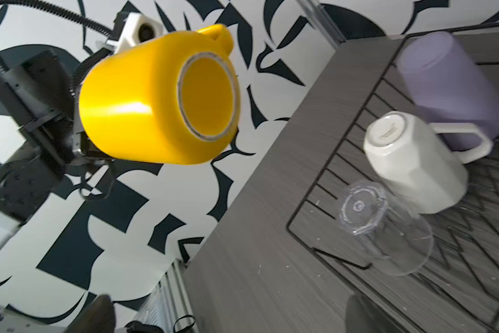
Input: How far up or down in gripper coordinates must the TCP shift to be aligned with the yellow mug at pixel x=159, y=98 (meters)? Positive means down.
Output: -0.028
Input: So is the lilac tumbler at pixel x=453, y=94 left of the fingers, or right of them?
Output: right
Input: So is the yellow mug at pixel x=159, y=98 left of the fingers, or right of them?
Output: left
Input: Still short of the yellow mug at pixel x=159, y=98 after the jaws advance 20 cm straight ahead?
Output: No
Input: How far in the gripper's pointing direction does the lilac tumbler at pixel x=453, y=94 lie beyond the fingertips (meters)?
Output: 0.256
